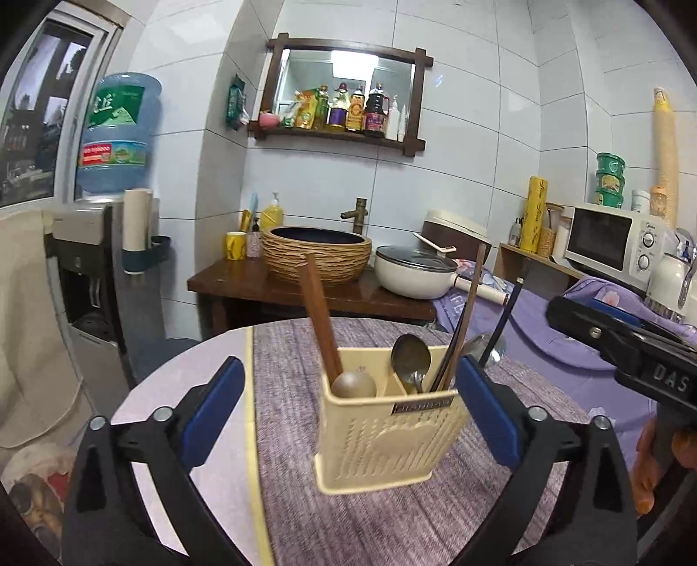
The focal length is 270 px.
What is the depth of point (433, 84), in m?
0.98
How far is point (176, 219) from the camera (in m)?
0.75
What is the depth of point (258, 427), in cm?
29.4
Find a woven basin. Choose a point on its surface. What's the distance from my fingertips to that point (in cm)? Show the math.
Where the fingertips would meet: pixel (347, 351), depth ≈ 13.1 cm
Woven basin: pixel (342, 254), depth ≈ 79.2 cm
Forward = object depth - fingertip depth = 79.2 - 13.1 = 66.1 cm
Right of the fingertips ≈ -1.7 cm
Down from the fingertips ≈ -11.4 cm
Distance = √(forward² + right² + down²) = √(66.1² + (-1.7)² + (-11.4)²) = 67.1 cm
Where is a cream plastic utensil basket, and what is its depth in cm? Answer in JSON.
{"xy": [386, 441], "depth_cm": 19.3}
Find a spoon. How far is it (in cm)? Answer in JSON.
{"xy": [410, 356], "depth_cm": 23.2}
